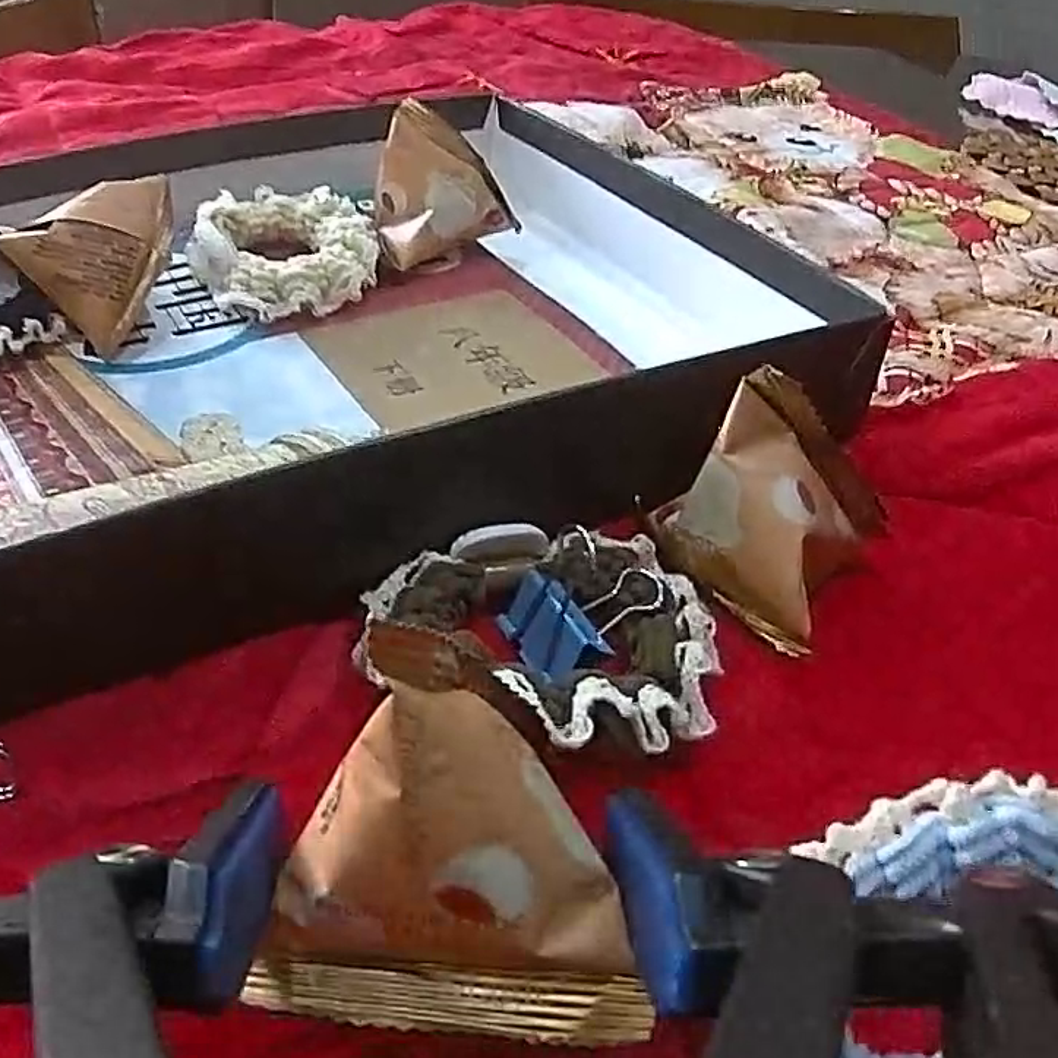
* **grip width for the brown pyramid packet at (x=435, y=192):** 38 mm
